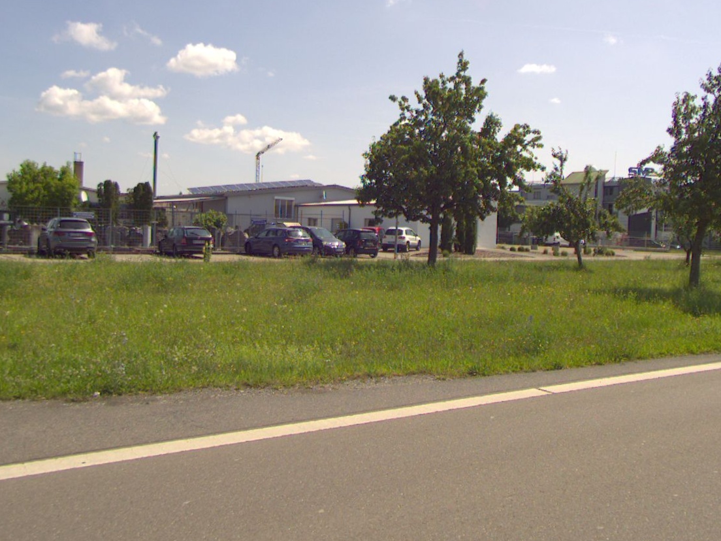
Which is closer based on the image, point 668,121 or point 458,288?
point 458,288

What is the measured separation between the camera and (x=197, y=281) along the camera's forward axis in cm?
1332

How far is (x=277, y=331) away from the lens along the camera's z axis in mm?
9312

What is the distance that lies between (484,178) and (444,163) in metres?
2.22

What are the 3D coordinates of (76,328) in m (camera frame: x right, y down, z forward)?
(-3.79, 0.75, 8.41)

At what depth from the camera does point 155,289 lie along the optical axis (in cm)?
1188

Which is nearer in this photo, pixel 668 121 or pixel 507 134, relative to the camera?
pixel 668 121

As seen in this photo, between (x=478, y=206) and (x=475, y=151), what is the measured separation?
197 centimetres

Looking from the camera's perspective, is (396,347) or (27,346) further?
(396,347)

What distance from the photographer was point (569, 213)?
83.0 ft

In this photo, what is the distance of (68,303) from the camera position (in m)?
9.33

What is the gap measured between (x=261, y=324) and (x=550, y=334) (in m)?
4.15

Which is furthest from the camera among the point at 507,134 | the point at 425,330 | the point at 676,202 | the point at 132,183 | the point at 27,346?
the point at 132,183

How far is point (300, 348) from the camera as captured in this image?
346 inches

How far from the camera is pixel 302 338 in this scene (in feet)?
30.4

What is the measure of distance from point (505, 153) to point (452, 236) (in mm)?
24578

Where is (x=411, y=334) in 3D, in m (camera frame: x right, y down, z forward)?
(0.78, 0.95, 10.14)

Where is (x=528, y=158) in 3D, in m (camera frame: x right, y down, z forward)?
(5.20, -3.36, 20.22)

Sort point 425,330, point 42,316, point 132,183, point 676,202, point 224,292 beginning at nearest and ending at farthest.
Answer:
point 42,316 < point 425,330 < point 224,292 < point 676,202 < point 132,183

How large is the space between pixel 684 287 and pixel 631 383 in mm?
8693

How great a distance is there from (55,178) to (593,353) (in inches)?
1812

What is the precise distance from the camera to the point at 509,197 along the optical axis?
810 inches

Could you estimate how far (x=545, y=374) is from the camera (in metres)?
7.55
